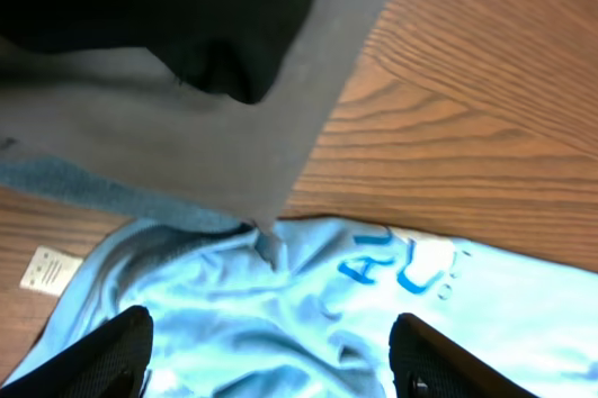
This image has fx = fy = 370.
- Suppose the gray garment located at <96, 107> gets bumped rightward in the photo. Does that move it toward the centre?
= yes
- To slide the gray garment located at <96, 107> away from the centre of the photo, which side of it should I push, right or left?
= right
